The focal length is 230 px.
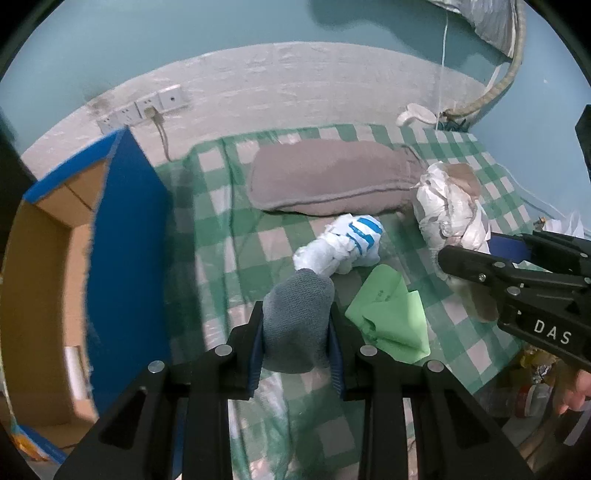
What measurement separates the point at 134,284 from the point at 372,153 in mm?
262

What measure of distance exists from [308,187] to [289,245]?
63 mm

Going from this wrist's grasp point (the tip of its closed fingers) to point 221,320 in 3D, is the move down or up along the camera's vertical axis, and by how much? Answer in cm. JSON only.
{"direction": "down", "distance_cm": 2.6}

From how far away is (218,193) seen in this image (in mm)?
239

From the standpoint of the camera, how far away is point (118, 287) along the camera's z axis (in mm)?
119

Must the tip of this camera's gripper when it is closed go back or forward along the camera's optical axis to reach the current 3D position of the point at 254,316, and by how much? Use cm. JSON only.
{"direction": "back", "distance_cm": 3.0}

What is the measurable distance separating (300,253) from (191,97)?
0.67 m

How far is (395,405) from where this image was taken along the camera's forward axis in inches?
1.92

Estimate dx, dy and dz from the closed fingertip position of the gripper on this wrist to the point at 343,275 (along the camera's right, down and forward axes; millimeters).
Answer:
(50, -8, 95)

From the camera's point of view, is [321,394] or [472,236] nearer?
[472,236]

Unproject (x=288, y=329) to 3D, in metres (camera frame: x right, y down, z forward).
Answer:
(-0.002, 0.034, 0.091)

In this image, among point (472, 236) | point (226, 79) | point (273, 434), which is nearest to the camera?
point (472, 236)

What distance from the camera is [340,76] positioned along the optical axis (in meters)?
0.58

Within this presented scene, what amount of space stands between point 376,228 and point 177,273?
0.20 meters

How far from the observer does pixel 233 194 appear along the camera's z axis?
245mm

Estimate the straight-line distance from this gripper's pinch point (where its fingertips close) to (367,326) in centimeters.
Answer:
9.3

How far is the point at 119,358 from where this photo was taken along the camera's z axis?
0.10 meters

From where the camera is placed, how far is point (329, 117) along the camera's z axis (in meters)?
0.74

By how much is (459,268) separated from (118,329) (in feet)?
0.71

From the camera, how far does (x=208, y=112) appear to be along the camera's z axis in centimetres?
60.6

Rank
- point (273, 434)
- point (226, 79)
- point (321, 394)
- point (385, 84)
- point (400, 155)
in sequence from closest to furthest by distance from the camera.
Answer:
point (273, 434), point (321, 394), point (400, 155), point (226, 79), point (385, 84)

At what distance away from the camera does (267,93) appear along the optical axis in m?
0.60

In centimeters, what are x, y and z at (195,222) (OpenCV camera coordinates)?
(-10.1, -2.7, 21.8)

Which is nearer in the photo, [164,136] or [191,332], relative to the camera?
[191,332]

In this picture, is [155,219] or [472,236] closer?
[472,236]

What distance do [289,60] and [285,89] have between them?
4.32 inches

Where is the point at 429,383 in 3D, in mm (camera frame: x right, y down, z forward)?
(44, 44, 55)
